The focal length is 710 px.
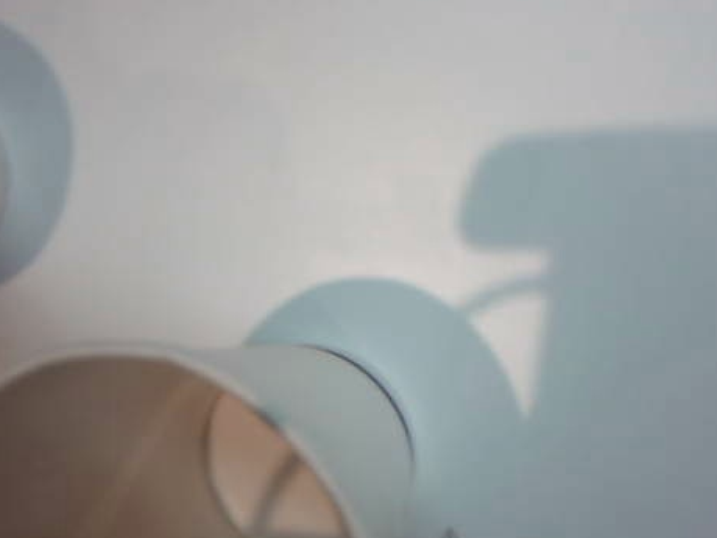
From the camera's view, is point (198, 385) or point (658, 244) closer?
point (658, 244)

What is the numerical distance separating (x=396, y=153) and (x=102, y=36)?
0.275ft

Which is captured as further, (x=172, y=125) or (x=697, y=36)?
(x=172, y=125)

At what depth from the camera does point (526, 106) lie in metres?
0.16

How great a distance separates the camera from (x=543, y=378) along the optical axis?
0.536 feet

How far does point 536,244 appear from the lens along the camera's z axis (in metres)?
0.16

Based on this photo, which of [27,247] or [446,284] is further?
[27,247]

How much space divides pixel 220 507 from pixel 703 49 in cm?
15.8

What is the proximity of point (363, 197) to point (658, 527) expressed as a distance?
10.3cm

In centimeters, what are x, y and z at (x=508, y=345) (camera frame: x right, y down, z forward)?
(3.5, 1.8, 16.5)

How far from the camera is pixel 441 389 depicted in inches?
6.66

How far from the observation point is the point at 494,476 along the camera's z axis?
0.17 metres

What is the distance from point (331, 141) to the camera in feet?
0.57

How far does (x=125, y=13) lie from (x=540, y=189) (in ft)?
0.38

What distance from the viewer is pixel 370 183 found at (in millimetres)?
172

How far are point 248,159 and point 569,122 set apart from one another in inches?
3.09

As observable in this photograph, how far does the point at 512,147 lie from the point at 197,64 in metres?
0.08

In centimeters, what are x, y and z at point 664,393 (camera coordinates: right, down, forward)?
(6.9, 2.8, 15.7)

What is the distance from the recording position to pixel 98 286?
190 mm

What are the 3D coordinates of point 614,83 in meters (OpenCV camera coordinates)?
(0.058, -0.042, 0.158)

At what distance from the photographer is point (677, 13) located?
0.508 ft
